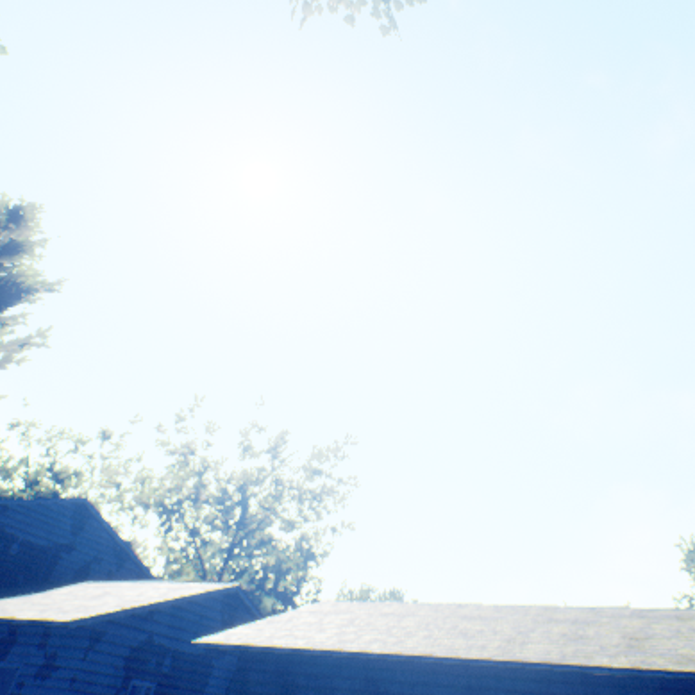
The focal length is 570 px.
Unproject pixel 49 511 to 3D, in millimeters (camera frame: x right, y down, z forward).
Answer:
(-12867, 6895, 28423)

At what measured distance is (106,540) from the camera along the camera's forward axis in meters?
30.8

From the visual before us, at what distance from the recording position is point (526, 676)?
14.3 meters

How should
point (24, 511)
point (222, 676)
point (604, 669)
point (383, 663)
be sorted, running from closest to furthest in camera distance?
point (604, 669)
point (383, 663)
point (222, 676)
point (24, 511)

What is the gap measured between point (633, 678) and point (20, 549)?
24.3 meters

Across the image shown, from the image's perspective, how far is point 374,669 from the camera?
16168mm

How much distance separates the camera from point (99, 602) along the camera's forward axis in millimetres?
19834

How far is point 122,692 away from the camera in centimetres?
1897

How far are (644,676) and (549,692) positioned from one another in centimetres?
247

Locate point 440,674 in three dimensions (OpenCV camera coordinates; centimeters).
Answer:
(249, 791, 1526)

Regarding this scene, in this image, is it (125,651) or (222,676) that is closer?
(125,651)

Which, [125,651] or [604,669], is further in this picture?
[125,651]

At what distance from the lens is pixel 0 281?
18.8 metres

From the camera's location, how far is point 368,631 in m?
17.3

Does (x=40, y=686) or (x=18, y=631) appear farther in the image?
(x=18, y=631)

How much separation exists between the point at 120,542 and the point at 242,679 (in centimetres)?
1513

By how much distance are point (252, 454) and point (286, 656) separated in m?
27.9

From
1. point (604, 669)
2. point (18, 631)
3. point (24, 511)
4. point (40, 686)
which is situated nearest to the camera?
point (604, 669)

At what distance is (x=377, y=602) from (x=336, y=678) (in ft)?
18.5

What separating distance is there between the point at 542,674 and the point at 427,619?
4881mm

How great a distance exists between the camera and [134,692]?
28.3 m

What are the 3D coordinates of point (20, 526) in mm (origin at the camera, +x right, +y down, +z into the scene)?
(-13456, 7158, 27307)

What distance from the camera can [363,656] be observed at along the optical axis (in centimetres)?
1521
